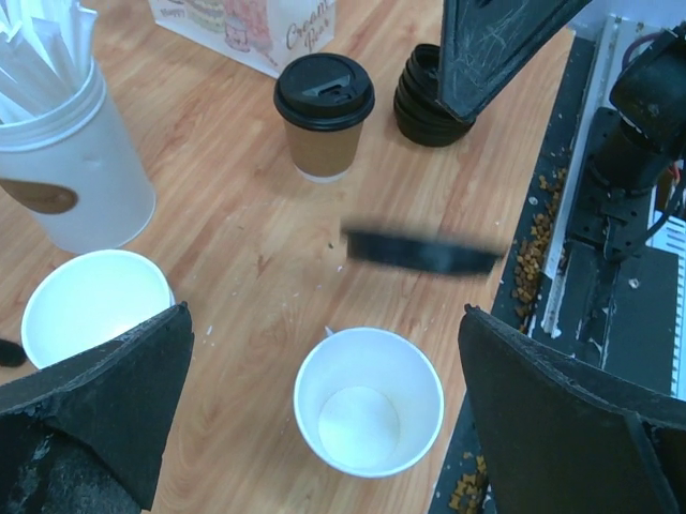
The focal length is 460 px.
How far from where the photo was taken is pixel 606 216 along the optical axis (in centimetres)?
45.7

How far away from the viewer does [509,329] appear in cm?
12.2

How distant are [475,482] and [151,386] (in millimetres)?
314

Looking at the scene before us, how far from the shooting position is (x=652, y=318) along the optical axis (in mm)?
409

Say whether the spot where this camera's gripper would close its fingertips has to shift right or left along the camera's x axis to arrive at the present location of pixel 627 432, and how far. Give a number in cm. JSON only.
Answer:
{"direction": "right", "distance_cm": 4.7}

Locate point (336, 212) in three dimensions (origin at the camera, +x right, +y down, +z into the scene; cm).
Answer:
(-0.7, -4.4, 45.7)

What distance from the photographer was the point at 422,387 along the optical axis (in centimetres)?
30.0

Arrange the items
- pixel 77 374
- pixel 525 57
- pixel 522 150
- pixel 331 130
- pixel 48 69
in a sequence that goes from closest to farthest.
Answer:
1. pixel 77 374
2. pixel 525 57
3. pixel 48 69
4. pixel 331 130
5. pixel 522 150

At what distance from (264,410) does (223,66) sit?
1.373 feet

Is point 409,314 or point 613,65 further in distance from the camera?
point 613,65

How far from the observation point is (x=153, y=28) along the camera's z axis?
0.60m

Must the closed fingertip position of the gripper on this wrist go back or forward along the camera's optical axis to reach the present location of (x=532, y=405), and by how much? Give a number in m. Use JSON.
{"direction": "back", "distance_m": 0.051}

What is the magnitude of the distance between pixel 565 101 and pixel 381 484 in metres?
0.50

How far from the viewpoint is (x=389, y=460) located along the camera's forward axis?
12.58 inches

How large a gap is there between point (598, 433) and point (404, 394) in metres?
0.27

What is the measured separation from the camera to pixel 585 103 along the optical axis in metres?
0.57

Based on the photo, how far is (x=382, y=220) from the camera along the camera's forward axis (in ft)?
1.50

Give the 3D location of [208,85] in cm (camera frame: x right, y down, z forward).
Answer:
(-16.0, -20.4, 54.6)

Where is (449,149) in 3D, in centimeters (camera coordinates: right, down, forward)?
(11.6, -11.7, 51.0)

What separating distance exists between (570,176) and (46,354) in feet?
1.65

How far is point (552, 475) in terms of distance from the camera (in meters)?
0.09

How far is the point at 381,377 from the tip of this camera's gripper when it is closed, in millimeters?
207

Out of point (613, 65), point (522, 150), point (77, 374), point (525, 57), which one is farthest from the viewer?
point (613, 65)

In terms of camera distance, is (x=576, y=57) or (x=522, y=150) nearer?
(x=522, y=150)

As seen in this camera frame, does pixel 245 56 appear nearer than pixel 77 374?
No

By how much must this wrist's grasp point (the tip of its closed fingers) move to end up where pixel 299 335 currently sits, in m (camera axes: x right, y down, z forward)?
(-0.031, 0.047, 0.239)

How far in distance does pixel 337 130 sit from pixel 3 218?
0.33 meters
